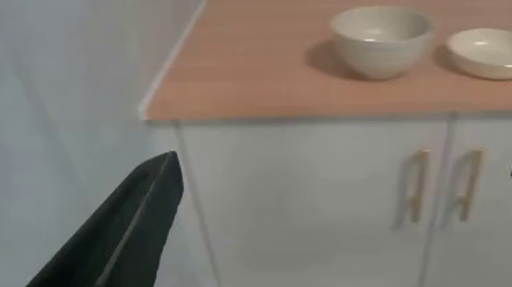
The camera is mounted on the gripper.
So how far away from us is the bowl at column 380, row 51 in this picture (mm)? Answer: Roughly 568 mm
So how far away from us is the brass handle at column 477, row 154 in this picture (mm)? Answer: Roughly 645 mm
Across, is the bowl at column 380, row 51 bigger than 50 mm? Answer: Yes
